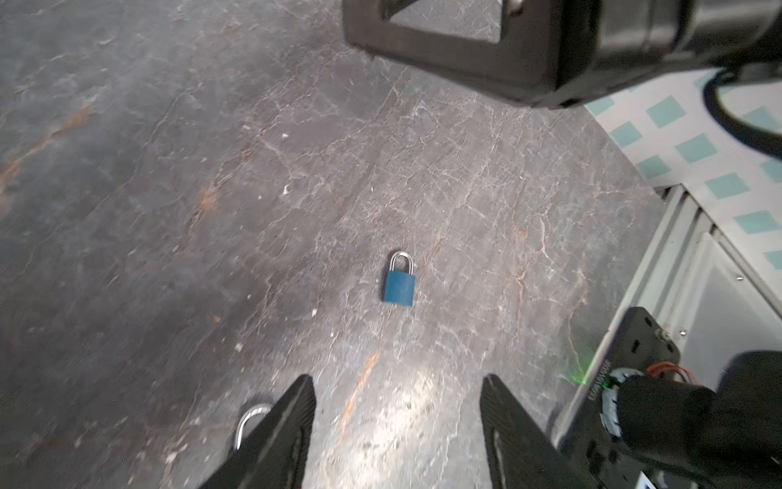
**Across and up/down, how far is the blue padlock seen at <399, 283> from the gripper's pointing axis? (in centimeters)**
0.5 to the right, then 4.4 down

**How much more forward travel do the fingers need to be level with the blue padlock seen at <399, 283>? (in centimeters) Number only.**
12.0

